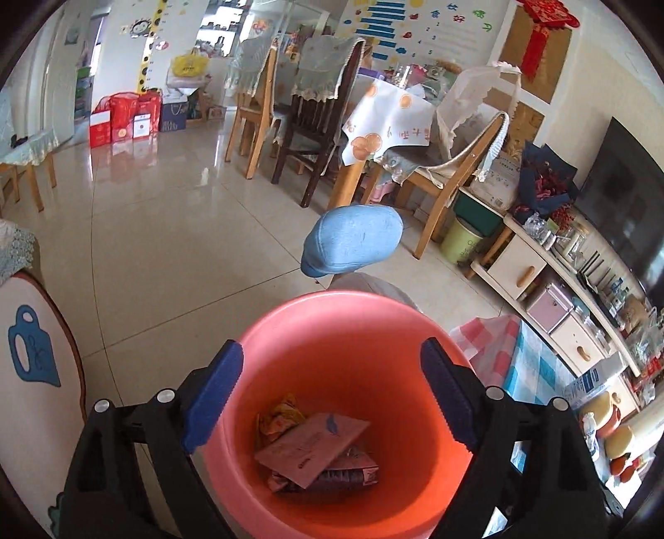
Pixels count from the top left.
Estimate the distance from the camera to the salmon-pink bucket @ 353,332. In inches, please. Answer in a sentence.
In camera coordinates, the salmon-pink bucket @ 353,332 has a depth of 9.5 inches.
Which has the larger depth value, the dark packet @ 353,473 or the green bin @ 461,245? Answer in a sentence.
Comparing the dark packet @ 353,473 with the green bin @ 461,245, the object at greater depth is the green bin.
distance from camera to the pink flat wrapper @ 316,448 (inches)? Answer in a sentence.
Looking through the camera, the pink flat wrapper @ 316,448 is about 9.9 inches away.
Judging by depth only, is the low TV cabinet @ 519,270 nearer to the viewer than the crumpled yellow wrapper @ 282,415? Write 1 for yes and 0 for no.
0
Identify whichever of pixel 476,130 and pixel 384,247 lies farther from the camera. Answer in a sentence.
Of the two, pixel 476,130 and pixel 384,247, the farther is pixel 476,130.
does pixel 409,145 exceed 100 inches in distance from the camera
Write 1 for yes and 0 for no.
0
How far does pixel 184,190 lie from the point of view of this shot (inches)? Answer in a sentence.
Along the camera's viewing axis, pixel 184,190 is 47.6 inches out.
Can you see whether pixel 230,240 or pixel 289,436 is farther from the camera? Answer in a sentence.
As for pixel 230,240 and pixel 289,436, the farther away is pixel 230,240.
